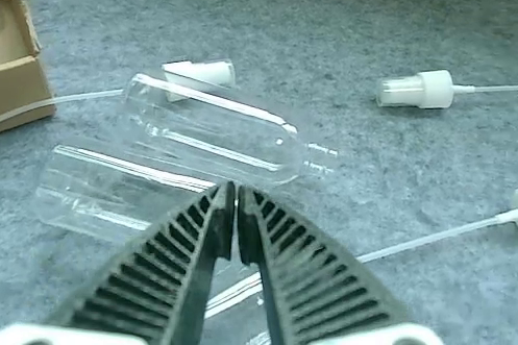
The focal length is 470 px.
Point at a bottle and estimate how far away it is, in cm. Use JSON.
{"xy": [211, 128], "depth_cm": 26.6}
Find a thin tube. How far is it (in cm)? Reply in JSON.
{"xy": [97, 95], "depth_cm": 28.0}
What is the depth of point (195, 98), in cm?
28.0
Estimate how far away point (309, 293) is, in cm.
8.8
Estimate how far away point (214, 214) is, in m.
0.111
